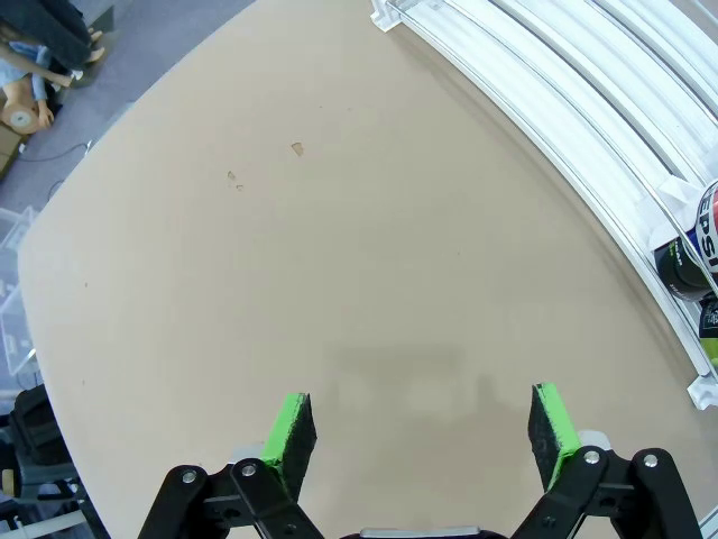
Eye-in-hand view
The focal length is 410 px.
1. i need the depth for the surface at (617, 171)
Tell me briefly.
Its depth is about 0.221 meters.
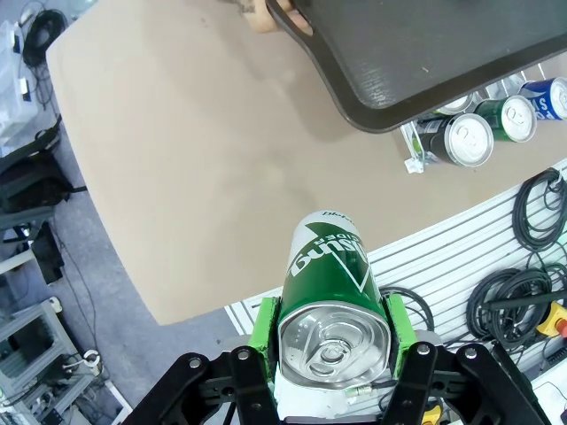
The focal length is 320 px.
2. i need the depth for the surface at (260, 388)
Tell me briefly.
Its depth is about 0.086 meters.
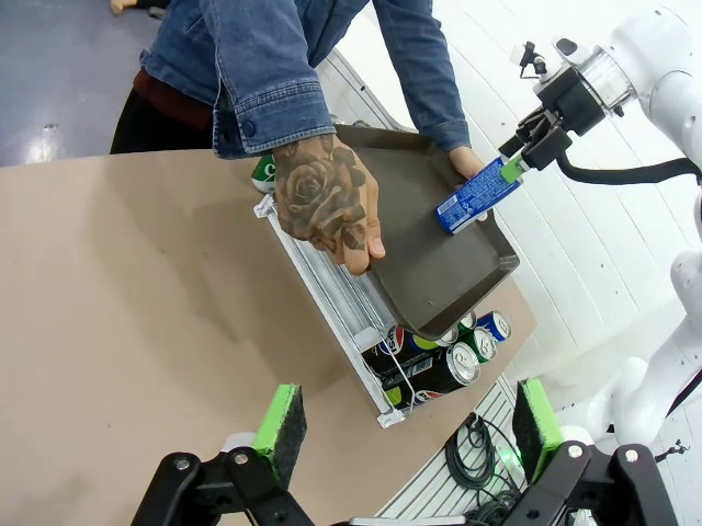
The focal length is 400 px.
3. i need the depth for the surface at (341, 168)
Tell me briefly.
Its depth is about 0.353 meters.
